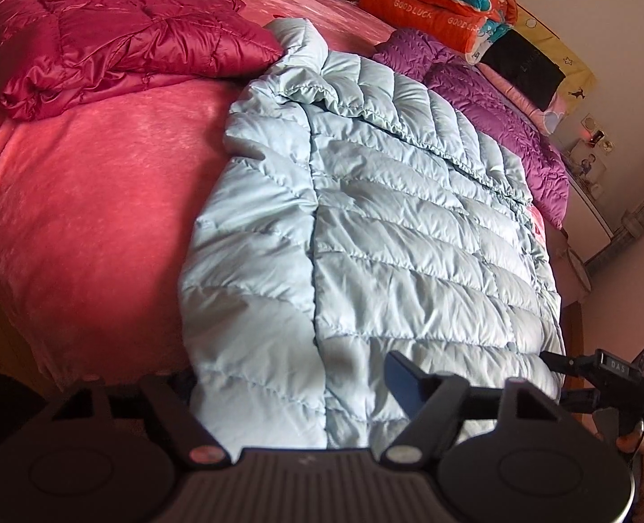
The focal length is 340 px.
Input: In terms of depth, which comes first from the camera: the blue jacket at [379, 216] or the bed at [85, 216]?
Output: the bed
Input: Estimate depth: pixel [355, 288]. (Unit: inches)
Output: approx. 7 inches
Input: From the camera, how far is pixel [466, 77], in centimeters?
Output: approx. 58 centimeters
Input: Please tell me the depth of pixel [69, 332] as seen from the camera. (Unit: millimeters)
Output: approx. 118 millimeters
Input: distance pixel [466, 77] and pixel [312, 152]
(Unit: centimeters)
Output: approx. 54 centimeters
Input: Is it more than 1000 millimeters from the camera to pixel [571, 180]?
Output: yes
